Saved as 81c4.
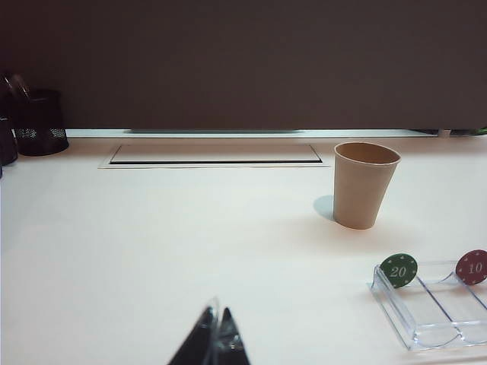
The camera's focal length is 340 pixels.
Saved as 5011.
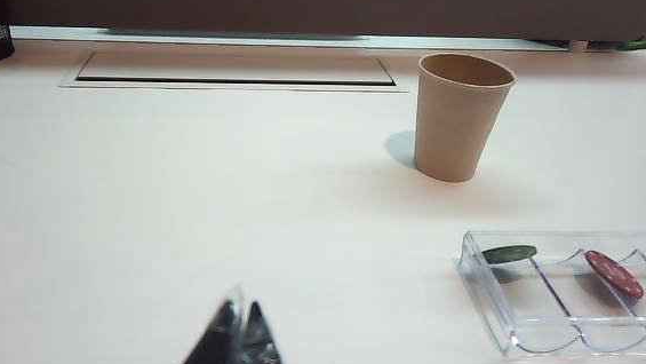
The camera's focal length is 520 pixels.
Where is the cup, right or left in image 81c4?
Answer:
Right.
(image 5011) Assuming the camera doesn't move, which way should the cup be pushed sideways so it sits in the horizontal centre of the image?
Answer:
Left.
